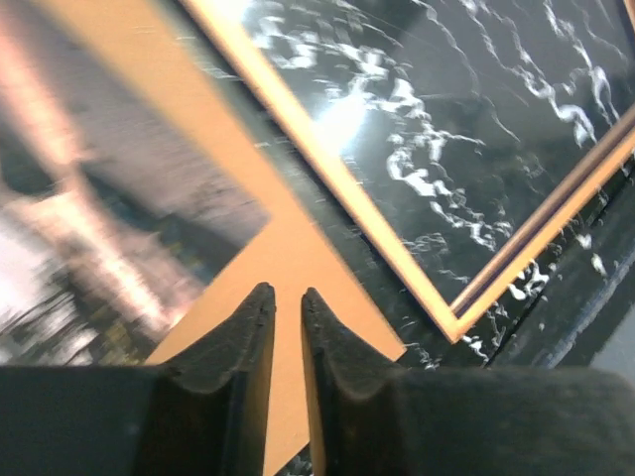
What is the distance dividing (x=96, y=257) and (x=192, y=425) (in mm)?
245

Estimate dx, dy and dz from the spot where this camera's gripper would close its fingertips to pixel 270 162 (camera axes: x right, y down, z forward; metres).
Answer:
(-0.021, -0.071, 0.143)

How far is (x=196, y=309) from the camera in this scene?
0.951 feet

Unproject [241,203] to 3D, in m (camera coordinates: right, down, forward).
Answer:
(-0.052, -0.023, 0.288)

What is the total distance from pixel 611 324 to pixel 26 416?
57.3 centimetres

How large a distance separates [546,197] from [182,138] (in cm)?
32.8

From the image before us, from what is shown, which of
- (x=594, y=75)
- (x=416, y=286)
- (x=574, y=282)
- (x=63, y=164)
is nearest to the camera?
(x=63, y=164)

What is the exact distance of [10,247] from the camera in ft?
0.782

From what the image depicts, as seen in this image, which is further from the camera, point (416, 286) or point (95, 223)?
point (416, 286)

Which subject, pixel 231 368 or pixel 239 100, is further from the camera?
pixel 239 100

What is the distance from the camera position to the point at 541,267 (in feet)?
1.383

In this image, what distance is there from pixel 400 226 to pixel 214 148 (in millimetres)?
159

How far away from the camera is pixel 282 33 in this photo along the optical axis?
282mm

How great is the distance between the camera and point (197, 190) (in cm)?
27.5

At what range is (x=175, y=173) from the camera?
26.7cm

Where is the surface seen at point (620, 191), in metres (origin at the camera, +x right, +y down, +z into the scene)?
(0.306, -0.047, 0.449)

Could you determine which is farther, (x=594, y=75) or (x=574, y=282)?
(x=574, y=282)

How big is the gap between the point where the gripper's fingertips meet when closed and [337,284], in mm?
183

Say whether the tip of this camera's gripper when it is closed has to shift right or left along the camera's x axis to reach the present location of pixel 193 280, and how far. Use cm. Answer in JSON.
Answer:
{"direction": "left", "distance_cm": 7.3}

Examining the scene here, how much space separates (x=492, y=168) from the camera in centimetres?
37.4

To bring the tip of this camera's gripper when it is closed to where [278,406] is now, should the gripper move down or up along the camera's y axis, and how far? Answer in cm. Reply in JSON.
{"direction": "down", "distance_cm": 11.1}

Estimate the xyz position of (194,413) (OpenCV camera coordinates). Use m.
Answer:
(-0.013, 0.018, 0.044)

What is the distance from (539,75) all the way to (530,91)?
0.016m

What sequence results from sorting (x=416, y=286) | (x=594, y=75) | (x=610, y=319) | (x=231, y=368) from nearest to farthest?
(x=231, y=368), (x=416, y=286), (x=594, y=75), (x=610, y=319)

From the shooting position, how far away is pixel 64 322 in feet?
0.844

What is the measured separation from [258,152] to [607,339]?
44.2 centimetres

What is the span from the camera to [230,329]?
9.9cm
